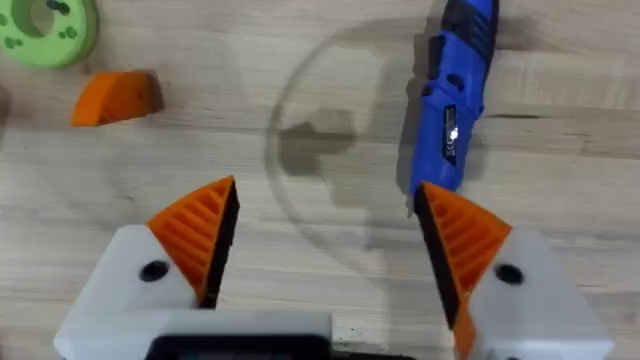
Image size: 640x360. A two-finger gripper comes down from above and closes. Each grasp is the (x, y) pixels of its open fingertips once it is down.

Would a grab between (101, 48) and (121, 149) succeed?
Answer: Yes

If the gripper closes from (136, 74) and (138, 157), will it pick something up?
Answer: No

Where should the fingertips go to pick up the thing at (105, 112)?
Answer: [[83, 63], [128, 135]]

